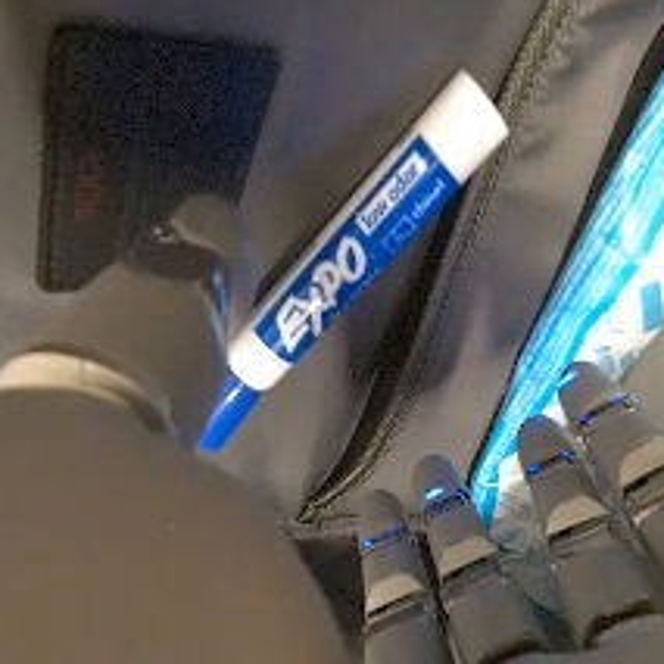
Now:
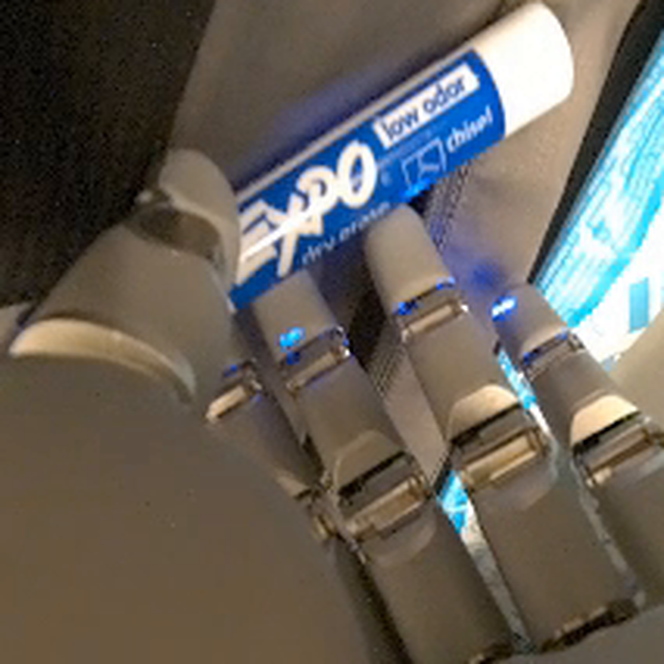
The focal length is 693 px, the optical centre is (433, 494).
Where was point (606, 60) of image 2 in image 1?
[620, 91]
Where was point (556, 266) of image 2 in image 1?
[574, 269]
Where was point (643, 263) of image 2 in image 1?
[653, 267]
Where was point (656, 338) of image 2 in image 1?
out of view
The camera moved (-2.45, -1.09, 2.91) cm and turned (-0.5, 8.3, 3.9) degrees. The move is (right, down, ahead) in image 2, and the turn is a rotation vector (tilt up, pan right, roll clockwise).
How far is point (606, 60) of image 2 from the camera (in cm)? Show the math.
In image 1: (620, 91)
Lens distortion: small, but non-square pixels can throw off triangulation
Depth ≈ 15.9 cm
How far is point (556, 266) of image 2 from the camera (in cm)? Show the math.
In image 1: (574, 269)
Lens distortion: small, but non-square pixels can throw off triangulation
Depth ≈ 18.0 cm
